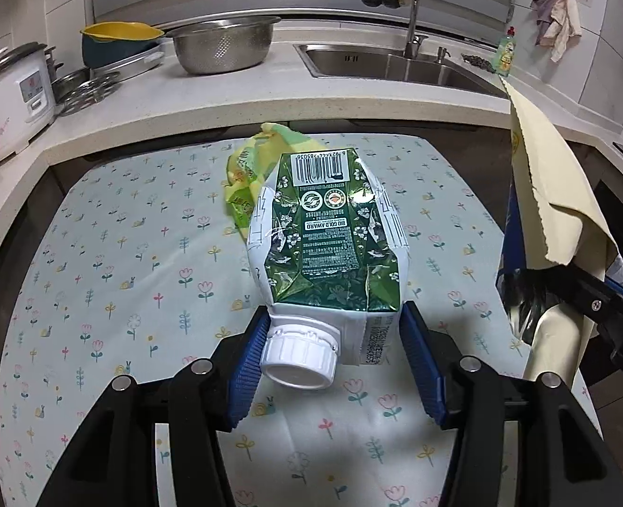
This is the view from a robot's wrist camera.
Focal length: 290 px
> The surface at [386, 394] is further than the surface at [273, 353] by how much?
~11.0 cm.
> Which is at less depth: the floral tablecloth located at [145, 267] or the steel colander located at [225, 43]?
The floral tablecloth.
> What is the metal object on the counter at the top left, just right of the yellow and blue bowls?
It is a silver metal colander with small holes in it.
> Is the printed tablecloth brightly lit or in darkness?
Brightly lit
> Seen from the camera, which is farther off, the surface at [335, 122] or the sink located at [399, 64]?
The sink located at [399, 64].
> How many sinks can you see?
One
